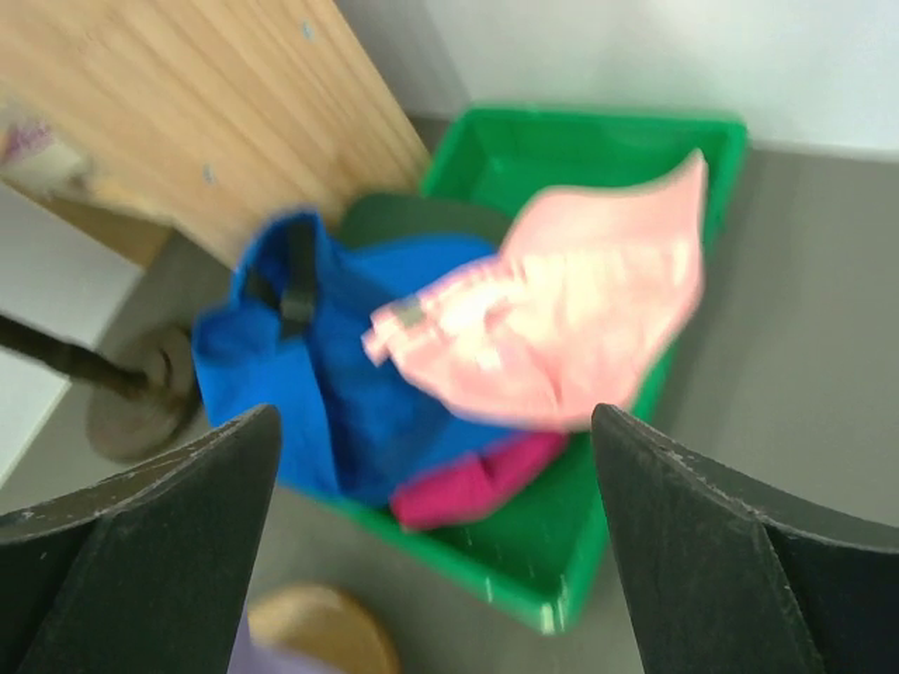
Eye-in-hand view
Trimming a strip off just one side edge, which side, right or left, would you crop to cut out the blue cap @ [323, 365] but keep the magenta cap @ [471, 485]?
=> Left.
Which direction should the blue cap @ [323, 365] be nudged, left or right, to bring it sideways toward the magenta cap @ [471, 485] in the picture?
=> Right.
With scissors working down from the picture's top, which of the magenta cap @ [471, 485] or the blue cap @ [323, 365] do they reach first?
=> The blue cap.
